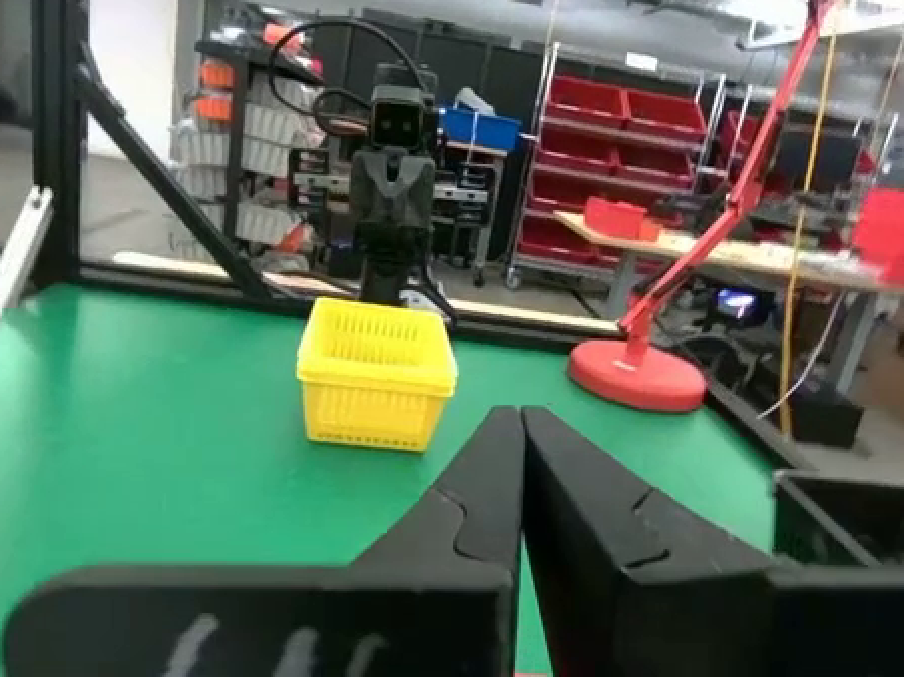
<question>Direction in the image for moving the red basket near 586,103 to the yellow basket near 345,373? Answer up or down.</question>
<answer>down</answer>
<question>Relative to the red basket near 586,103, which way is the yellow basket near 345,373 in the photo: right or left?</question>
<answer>left</answer>
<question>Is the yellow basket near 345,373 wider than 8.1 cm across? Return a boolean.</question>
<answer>true</answer>
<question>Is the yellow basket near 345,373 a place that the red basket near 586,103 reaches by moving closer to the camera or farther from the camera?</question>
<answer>closer</answer>
